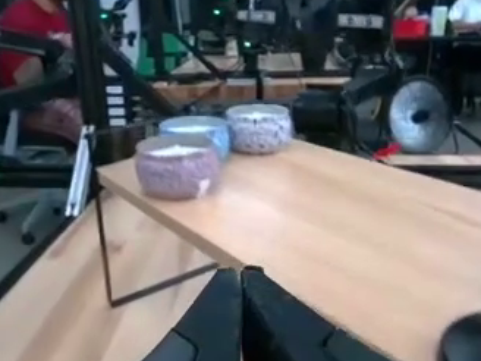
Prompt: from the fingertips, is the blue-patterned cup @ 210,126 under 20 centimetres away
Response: no

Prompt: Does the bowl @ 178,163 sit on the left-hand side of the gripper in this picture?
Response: yes

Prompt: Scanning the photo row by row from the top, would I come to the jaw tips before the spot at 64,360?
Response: yes

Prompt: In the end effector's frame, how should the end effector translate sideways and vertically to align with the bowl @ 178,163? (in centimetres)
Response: 2.9 centimetres to the left, 2.8 centimetres down

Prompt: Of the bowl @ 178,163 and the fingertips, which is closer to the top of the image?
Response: the bowl @ 178,163

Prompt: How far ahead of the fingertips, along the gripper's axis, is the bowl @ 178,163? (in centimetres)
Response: 22.7 centimetres

